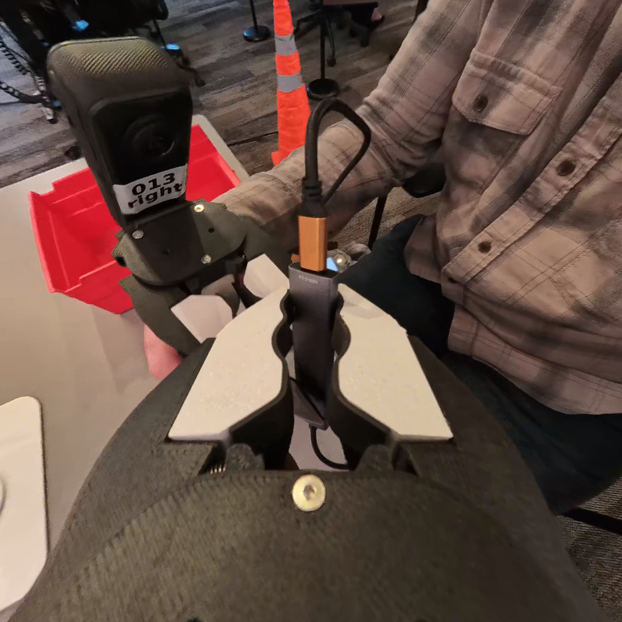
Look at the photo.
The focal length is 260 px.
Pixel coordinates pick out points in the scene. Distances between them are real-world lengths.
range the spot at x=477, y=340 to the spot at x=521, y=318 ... 7.4 cm.
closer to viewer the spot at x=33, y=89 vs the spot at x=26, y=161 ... The spot at x=26, y=161.
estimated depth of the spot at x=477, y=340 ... 37.1 cm.
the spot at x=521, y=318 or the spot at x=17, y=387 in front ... The spot at x=521, y=318.
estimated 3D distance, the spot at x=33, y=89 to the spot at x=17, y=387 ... 323.7 cm.
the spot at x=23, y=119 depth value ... 197.4 cm.
